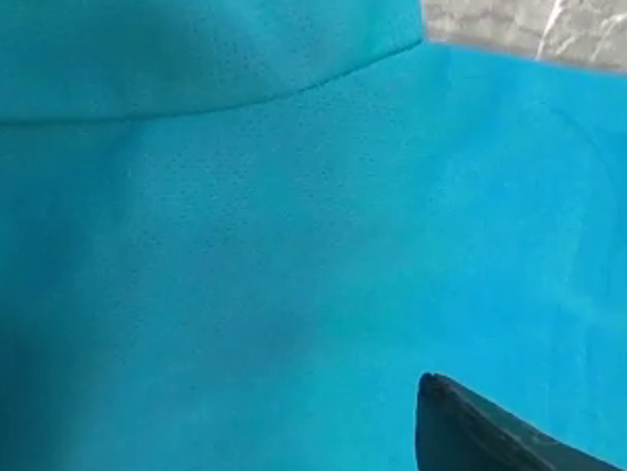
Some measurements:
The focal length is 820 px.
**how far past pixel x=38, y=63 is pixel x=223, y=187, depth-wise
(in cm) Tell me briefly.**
3.2 cm farther.

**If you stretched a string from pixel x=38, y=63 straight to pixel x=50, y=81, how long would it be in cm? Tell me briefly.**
Roughly 0.4 cm.

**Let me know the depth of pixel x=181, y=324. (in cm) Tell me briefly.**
Looks like 17.4 cm.

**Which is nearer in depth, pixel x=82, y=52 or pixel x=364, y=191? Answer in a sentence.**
Pixel x=82, y=52 is closer to the camera.

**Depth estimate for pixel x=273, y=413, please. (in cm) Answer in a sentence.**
Its depth is about 19.8 cm.

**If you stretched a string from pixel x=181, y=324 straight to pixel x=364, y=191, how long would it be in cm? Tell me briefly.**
Roughly 5.6 cm in a straight line.

